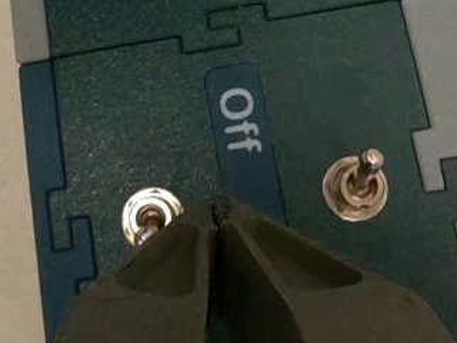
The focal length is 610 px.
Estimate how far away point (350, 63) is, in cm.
16.8
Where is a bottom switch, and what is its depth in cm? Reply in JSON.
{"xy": [149, 215], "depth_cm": 16.3}
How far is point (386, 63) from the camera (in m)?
0.167
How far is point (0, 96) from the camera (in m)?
0.268
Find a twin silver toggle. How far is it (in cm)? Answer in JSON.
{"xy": [357, 185], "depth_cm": 15.4}
